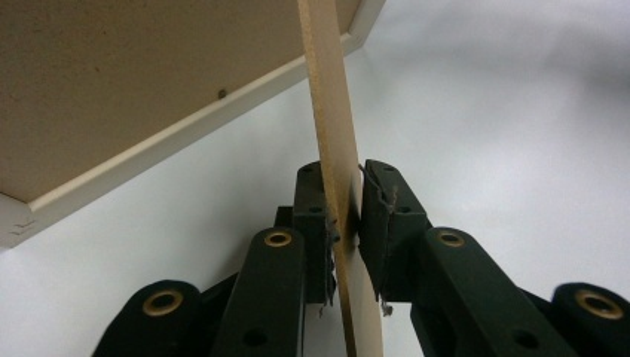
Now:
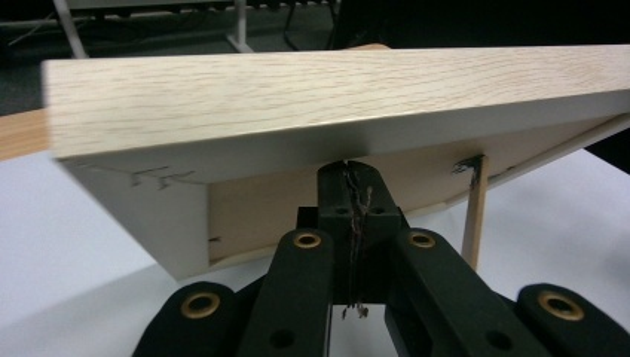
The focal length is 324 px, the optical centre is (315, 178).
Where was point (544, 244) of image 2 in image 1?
[480, 59]
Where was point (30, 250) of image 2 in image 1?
out of view
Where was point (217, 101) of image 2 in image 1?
out of view
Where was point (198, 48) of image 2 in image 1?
out of view
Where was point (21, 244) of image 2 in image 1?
out of view
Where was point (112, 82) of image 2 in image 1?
out of view
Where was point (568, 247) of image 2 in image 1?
[507, 55]
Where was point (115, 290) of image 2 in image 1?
out of view
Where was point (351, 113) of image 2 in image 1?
out of view
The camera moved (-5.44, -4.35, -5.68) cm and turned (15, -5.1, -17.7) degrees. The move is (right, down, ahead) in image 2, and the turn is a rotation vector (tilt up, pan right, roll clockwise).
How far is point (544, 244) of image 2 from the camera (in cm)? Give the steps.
In image 1: (480, 59)
Lens distortion: small
Without the rotation = (480, 59) rotated by (-15, 5.1, 17.7) degrees = (527, 203)
Parallax in y = 203 - 244 = -41 px
Pixels from centre = 203 - 178 = 25 px
Depth = (focal length × move down - pixels from centre × move ahead) / parallax = (324 × (-4.35) - 25 × (-5.68)) / (-41) = (-1409.4 - (-142)) / (-41) = -1267.4 / (-41) = 30.9 cm
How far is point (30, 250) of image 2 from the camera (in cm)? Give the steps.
In image 1: out of view, so can't triangulate
Depth ≈ 22.3 cm
